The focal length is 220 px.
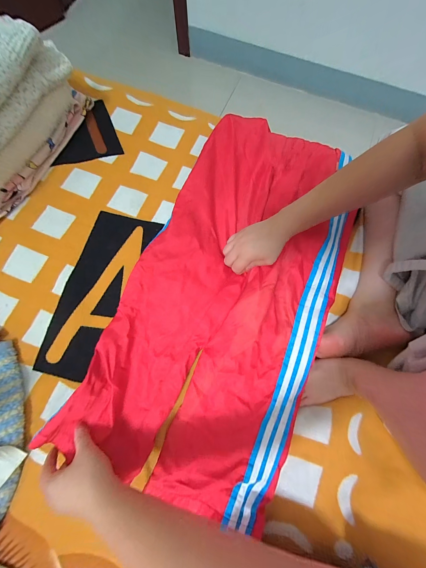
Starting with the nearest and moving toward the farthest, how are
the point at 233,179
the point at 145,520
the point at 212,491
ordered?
the point at 145,520, the point at 212,491, the point at 233,179

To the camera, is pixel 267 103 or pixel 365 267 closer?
pixel 365 267

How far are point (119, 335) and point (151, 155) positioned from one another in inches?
15.59

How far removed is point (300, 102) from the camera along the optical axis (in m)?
1.158

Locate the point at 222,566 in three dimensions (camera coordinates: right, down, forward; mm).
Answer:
(8, 221, 186)

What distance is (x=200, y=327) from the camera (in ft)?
1.293

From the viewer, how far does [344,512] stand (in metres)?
0.361

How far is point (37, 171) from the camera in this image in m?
0.463

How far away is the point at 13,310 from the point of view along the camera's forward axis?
410mm

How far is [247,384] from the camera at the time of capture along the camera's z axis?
38.8 cm

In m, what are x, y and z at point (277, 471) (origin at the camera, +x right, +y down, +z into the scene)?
(0.103, 0.294, 0.364)

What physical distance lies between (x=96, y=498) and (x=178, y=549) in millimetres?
109

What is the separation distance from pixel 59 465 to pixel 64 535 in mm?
114

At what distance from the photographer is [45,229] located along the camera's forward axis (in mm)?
449

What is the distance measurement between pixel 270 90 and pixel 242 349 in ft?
4.838

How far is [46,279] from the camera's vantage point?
1.411 ft

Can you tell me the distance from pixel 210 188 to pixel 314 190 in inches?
8.17

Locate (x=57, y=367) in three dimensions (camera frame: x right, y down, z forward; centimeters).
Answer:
(-26.9, 14.3, 39.7)

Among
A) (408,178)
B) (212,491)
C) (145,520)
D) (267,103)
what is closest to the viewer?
(145,520)

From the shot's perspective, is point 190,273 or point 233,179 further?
point 233,179

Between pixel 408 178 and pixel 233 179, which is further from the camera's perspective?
pixel 233 179

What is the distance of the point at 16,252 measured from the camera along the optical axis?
43.4cm

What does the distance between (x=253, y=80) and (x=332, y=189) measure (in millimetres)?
1320
